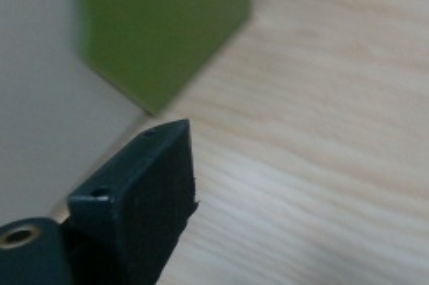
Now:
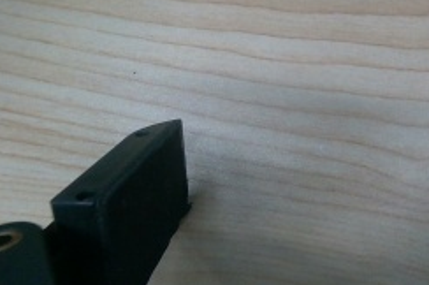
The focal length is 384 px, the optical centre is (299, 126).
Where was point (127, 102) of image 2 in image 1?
[279, 230]
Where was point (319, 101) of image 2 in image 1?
[402, 257]
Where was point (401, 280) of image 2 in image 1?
out of view
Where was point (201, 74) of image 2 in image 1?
[327, 221]
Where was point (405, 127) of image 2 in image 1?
out of view
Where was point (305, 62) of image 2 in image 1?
[395, 227]
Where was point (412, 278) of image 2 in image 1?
out of view
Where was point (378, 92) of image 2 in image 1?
out of view
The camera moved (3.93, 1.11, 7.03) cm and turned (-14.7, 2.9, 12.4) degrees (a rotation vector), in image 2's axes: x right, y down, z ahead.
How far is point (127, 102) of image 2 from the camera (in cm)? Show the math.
Match in image 1: (279, 230)
Lens distortion: small
With the camera's turn undone = (279, 230) rotated by (14.7, -2.9, -12.4) degrees = (272, 134)
Parallax in x = 272 - 127 = 145 px
Pixels from centre = 272 - 299 = -27 px
Depth = (focal length · move right - pixels from centre · move ahead) / parallax = (384 · 3.93 - (-27) · 7.03) / 145 = (1509.12 - (-189.81)) / 145 = 1698.93 / 145 = 11.7 cm
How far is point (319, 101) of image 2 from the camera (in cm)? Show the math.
Match in image 1: (402, 257)
Lens distortion: small
With the camera's turn undone = (402, 257) rotated by (14.7, -2.9, -12.4) degrees = (391, 132)
Parallax in x = 391 - 319 = 72 px
Pixels from centre = 391 - 299 = 92 px
Depth = (focal length · move right - pixels from centre · move ahead) / parallax = (384 · 3.93 - 92 · 7.03) / 72 = (1509.12 - 646.76) / 72 = 862.36 / 72 = 12.0 cm
